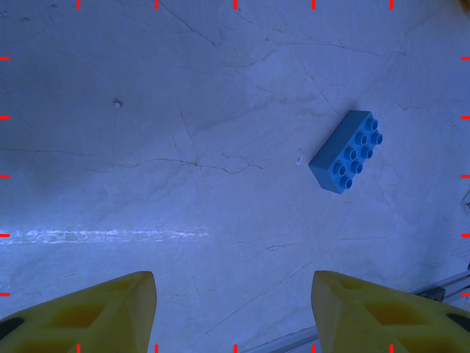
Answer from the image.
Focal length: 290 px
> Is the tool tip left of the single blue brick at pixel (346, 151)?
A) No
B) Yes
B
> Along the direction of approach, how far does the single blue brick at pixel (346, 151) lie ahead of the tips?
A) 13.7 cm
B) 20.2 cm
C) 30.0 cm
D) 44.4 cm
A
